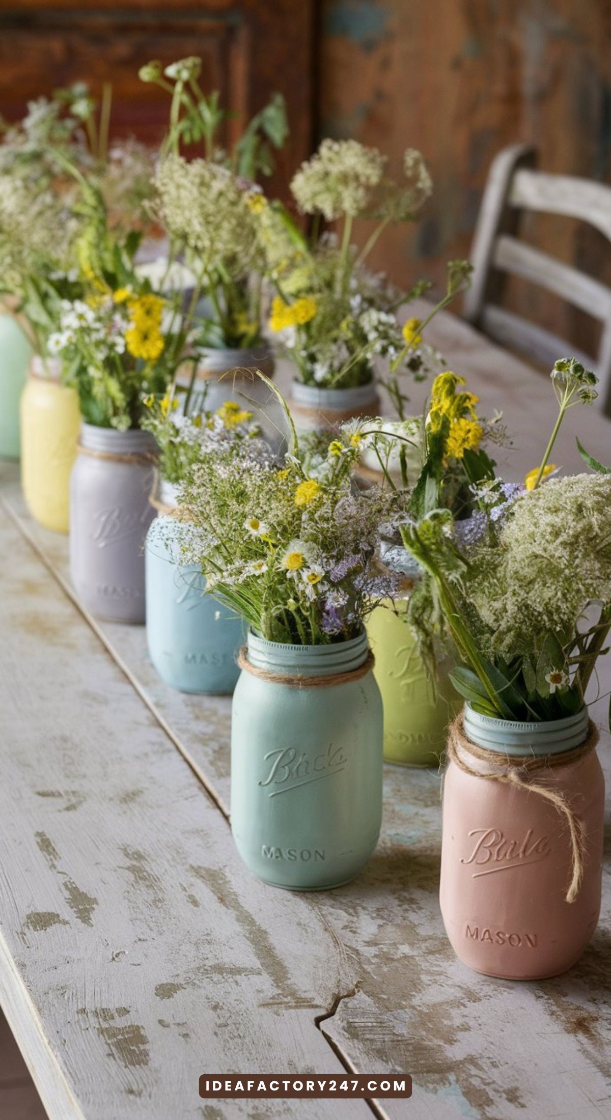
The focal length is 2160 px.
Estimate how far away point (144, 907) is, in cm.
142.2
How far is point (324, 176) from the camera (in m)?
1.914
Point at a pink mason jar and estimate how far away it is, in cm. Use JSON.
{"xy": [523, 843], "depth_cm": 131.8}
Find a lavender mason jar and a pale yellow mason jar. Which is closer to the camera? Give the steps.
Lavender mason jar: at (112, 520), depth: about 178.4 cm
Pale yellow mason jar: at (47, 443), depth: about 199.7 cm
Depths: 178.4 < 199.7
Answer: lavender mason jar
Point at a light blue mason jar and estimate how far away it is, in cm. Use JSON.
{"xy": [307, 763], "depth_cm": 140.5}
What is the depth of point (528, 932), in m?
1.336
